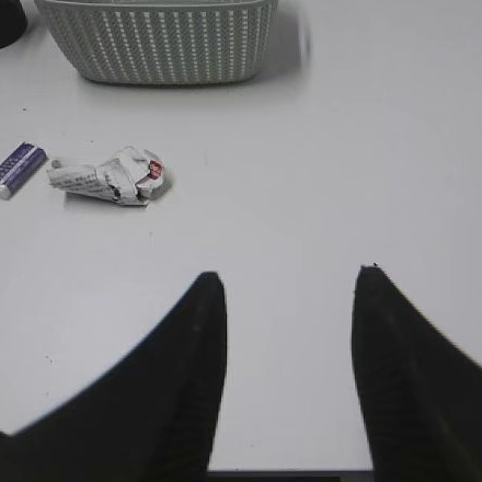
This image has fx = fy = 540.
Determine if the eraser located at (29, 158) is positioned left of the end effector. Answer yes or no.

yes

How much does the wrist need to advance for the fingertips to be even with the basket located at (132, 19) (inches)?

13.9 in

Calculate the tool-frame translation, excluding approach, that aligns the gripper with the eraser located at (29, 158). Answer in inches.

left 7.9 in; down 2.9 in

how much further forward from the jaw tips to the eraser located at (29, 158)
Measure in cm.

30.8 cm

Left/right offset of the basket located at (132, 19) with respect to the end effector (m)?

left 0.120 m

